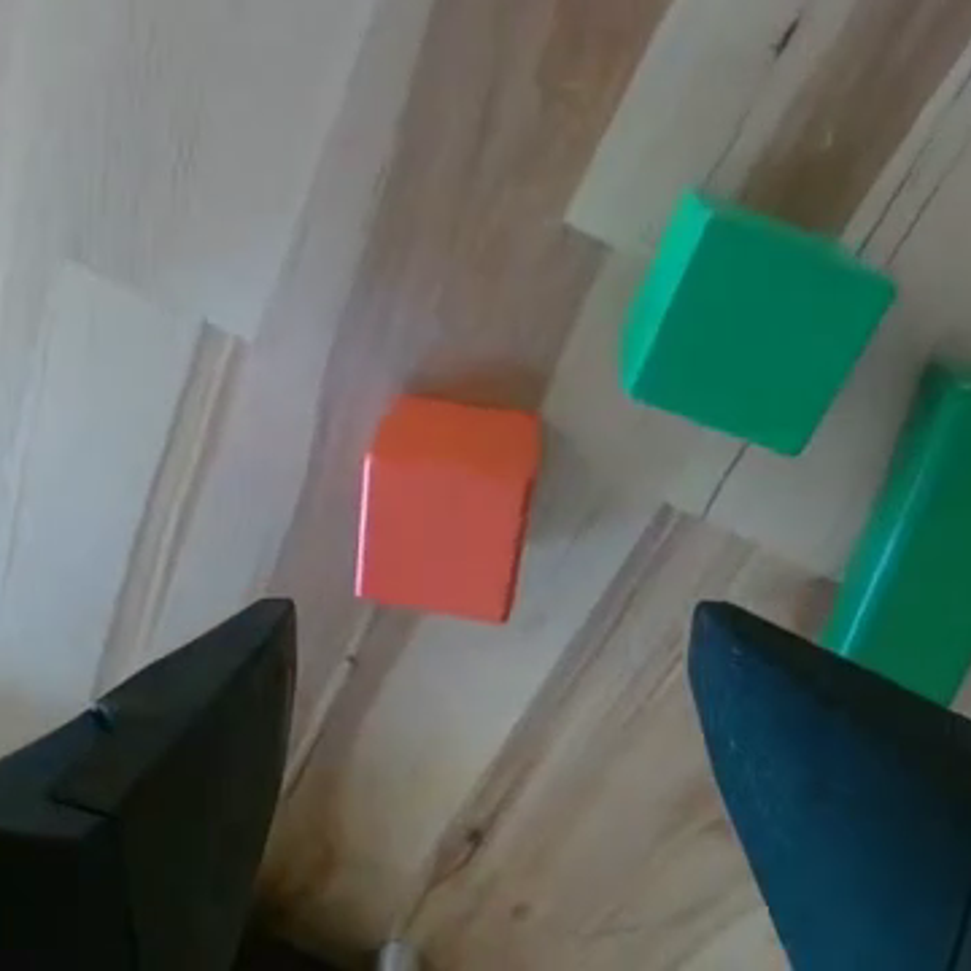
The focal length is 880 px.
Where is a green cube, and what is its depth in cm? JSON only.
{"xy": [751, 319], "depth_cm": 13.1}
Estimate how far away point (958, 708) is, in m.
0.189
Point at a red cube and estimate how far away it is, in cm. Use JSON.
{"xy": [446, 505], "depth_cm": 15.9}
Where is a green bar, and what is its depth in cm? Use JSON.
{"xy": [964, 527], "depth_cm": 15.5}
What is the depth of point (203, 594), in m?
0.211
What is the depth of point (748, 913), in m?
0.228
